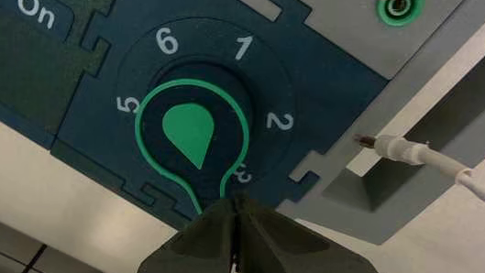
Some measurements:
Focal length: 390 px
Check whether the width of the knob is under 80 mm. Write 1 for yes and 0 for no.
1
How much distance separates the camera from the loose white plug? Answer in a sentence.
From the lens, the loose white plug is about 122 mm away.
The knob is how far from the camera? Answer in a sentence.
The knob appears at a camera distance of 138 mm.
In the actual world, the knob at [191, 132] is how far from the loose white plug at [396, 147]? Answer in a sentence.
The direct distance between the knob and the loose white plug works out to 68 mm.
